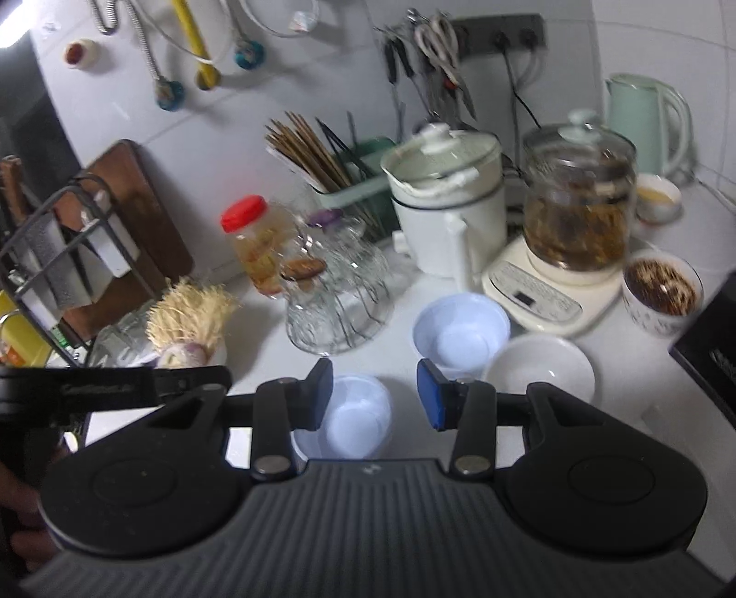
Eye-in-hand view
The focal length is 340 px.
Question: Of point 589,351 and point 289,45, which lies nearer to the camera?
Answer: That would be point 589,351.

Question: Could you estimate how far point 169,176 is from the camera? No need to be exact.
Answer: About 54 cm.

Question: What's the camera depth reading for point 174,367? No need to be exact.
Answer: About 42 cm.

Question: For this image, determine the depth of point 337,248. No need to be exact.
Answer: Looks like 46 cm.

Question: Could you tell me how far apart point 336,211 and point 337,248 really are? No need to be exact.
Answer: I get 8 cm.

